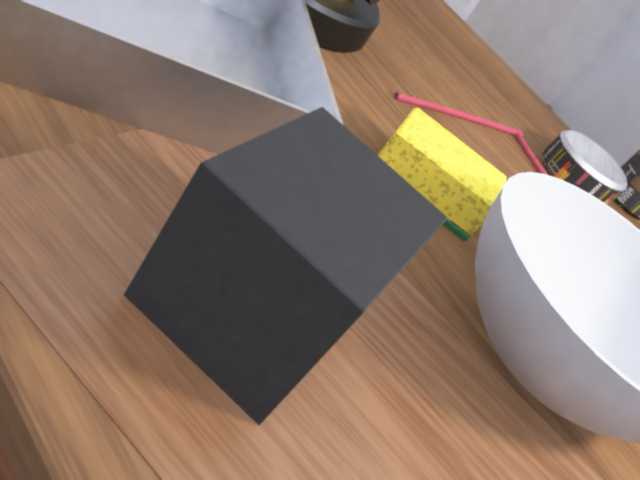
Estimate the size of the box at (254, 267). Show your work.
True span ≈ 13.0 cm
Endpoints: (181, 349), (365, 145)
Span in pixels = √((365 - 181)² + (349 - 145)²) = 275 px
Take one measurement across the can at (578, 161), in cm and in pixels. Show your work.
True span ≈ 8.5 cm
Endpoints: (548, 145), (626, 186)
Span in pixels = √((626 - 548)² + (186 - 145)²) = 88 px
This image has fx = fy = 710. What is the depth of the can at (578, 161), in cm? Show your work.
Depth = focal length · true span / span in pixels = 710 · 8.5 / 88 = 68.6 cm
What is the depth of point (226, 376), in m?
0.304
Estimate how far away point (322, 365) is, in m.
0.353
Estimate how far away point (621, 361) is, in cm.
48.7
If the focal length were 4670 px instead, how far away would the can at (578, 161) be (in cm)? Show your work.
Depth = focal length · true span / span in pixels = 4670 · 8.5 / 88 = 451.1 cm
